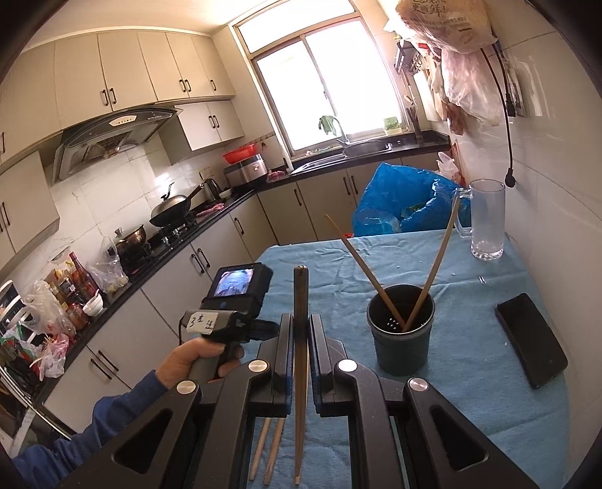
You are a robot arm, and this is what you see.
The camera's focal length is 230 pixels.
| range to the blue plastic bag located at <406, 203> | 76 centimetres |
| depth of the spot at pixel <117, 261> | 86 centimetres |
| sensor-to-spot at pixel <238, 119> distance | 194 centimetres |
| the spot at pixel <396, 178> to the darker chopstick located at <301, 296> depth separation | 61 centimetres |
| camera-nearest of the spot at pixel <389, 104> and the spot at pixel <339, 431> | The spot at pixel <339, 431> |
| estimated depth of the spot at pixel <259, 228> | 175 centimetres |
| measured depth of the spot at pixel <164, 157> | 155 centimetres |
